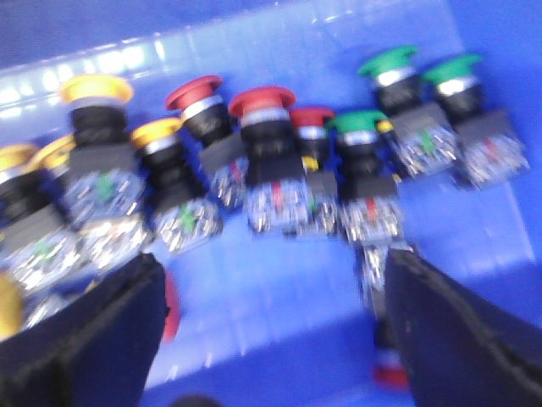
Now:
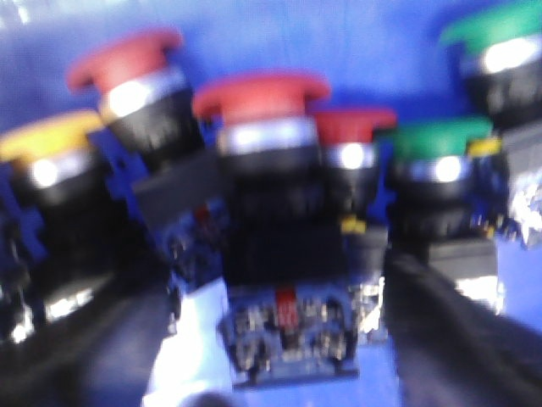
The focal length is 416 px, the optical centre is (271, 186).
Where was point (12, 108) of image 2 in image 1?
[129, 124]
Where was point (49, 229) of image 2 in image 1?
[155, 176]
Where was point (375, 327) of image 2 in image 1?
[332, 228]
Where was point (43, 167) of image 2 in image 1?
[152, 144]
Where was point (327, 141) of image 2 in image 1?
[298, 125]
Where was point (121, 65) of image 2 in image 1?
[191, 93]
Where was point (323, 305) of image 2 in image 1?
[294, 192]
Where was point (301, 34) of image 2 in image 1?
[283, 76]
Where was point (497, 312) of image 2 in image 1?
on the gripper
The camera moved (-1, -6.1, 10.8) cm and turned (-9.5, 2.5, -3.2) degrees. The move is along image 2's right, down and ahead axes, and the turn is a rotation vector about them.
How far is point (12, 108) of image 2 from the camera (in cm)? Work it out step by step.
Match in image 1: (129, 124)
Lens distortion: small
Corrected for the turn = (129, 124) rotated by (9.5, -2.5, 3.2) degrees = (108, 40)
Disparity in x = 108 − 12 = 96 px
Pixels from centre = 108 − 271 = -163 px
Depth = (focal length × move right − pixels from centre × move ahead) / disparity = (416 × (-1) − (-163) × 10.8) / 96 = (-416 − (-1760.4)) / 96 = 1344.4 / 96 = 14.0 cm
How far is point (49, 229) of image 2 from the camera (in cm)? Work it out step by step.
Match in image 1: (155, 176)
Lens distortion: small
Corrected for the turn = (155, 176) rotated by (9.5, -2.5, 3.2) degrees = (135, 98)
Disparity in y = 98 − 229 = -131 px
Pixels from centre = 98 − 186 = -88 px
Depth = (focal length × move down − pixels from centre × move ahead) / disparity = (416 × (-6.1) − (-88) × 10.8) / (-131) = (-2537.6 − (-950.4)) / (-131) = -1587.2 / (-131) = 12.1 cm
